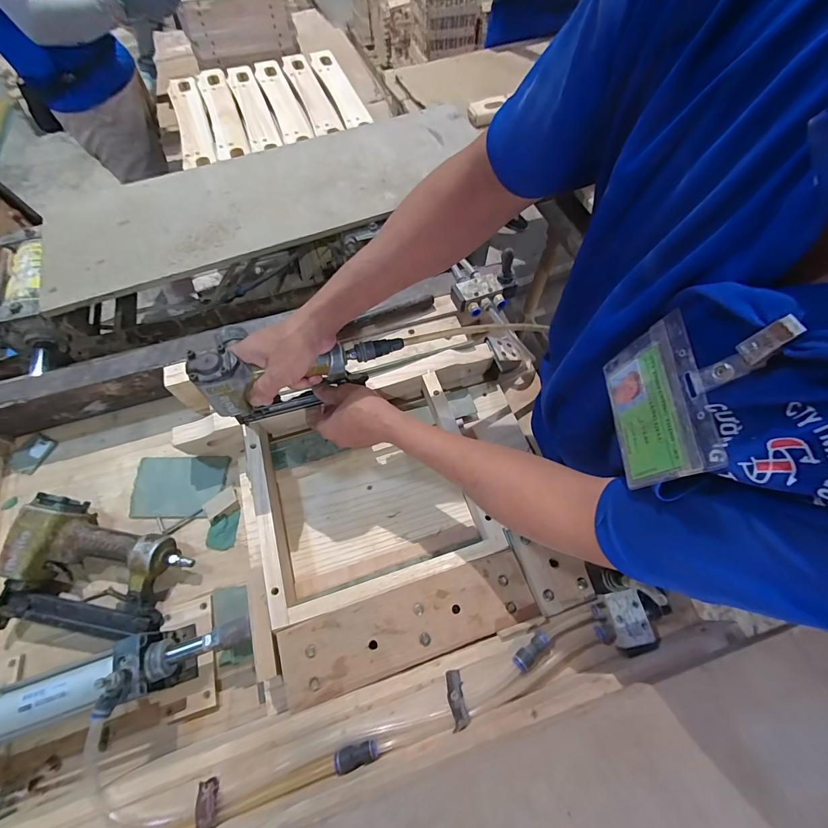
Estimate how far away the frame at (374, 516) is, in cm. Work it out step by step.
Endpoints: (258, 533), (503, 533)
Actual size ≈ 33.7 cm
Size in pixels = 503 - 258 = 245 px
Focal length ≈ 380 px
Distance = focal length × actual size / size in pixels = 380 × 33.7 / 245 = 52.3 cm
